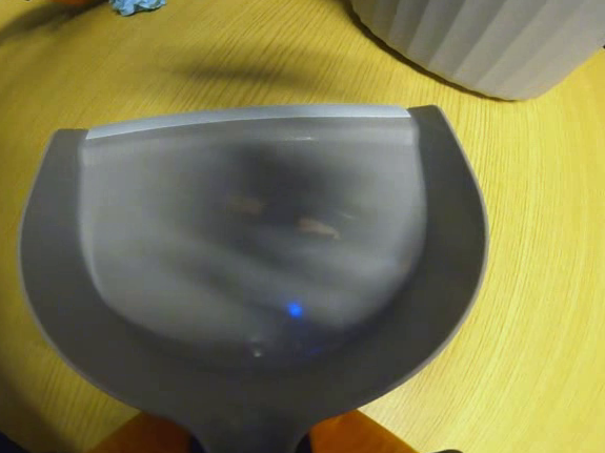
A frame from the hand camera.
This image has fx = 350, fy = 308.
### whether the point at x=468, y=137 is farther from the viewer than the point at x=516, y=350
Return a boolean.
True

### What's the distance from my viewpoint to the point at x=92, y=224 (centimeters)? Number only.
13.5

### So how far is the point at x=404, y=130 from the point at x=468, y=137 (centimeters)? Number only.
5.7

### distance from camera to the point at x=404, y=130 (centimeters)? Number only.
15.3

